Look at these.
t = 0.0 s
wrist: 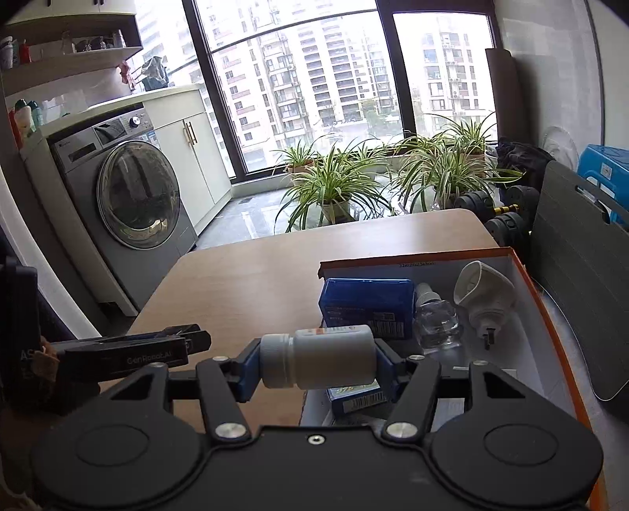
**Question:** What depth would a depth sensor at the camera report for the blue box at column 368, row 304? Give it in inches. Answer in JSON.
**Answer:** {"value_in": 9.8}

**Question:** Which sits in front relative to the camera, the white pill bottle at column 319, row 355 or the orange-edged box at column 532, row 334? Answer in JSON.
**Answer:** {"value": "white pill bottle"}

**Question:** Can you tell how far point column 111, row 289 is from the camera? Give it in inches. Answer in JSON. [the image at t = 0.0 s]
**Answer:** {"value_in": 38.3}

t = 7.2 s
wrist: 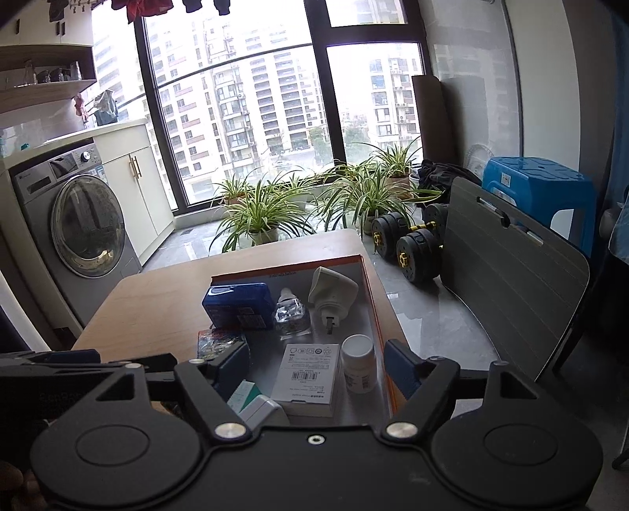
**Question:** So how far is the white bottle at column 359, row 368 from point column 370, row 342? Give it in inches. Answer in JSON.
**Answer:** {"value_in": 1.0}

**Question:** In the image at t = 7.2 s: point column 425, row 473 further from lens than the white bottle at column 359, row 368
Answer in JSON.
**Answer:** {"value": false}

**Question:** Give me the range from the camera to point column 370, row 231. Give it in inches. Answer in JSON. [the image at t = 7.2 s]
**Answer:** {"value_in": 52.2}

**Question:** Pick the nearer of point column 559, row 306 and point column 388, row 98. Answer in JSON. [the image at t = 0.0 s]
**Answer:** {"value": "point column 559, row 306"}

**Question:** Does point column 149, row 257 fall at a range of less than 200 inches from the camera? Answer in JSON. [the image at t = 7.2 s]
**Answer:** {"value": true}

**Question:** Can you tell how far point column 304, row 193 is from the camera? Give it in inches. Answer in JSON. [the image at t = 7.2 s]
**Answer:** {"value_in": 62.2}

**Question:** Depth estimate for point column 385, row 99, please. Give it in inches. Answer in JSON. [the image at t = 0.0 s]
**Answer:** {"value_in": 59.5}

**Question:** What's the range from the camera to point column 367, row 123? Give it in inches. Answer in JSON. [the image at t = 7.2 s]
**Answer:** {"value_in": 67.6}

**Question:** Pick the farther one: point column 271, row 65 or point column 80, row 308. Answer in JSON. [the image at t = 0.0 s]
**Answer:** {"value": "point column 271, row 65"}

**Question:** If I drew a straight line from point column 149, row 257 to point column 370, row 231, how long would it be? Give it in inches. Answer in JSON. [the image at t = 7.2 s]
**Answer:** {"value_in": 51.9}

